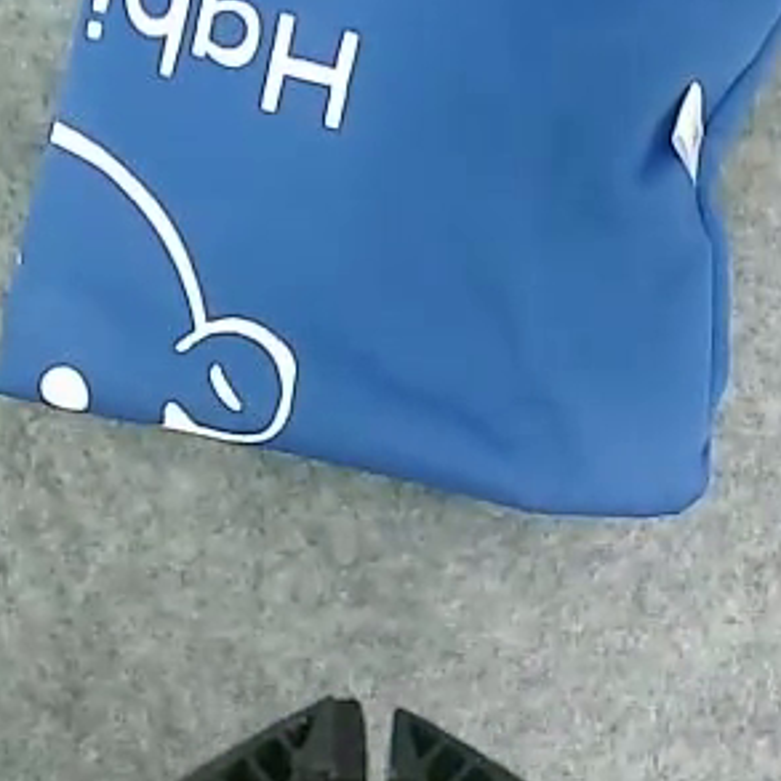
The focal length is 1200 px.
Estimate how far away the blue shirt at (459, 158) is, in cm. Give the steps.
Actual size ≈ 13.8 cm
Edges: (66, 72), (720, 215)
Size in pixels = √((720 - 66)² + (215 - 72)²) = 669 px
Distance from the camera = focal length · actual size / size in pixels = 1200 · 13.8 / 669 = 24.8 cm
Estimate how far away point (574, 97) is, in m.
0.248
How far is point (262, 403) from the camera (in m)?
0.250
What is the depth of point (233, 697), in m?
0.274
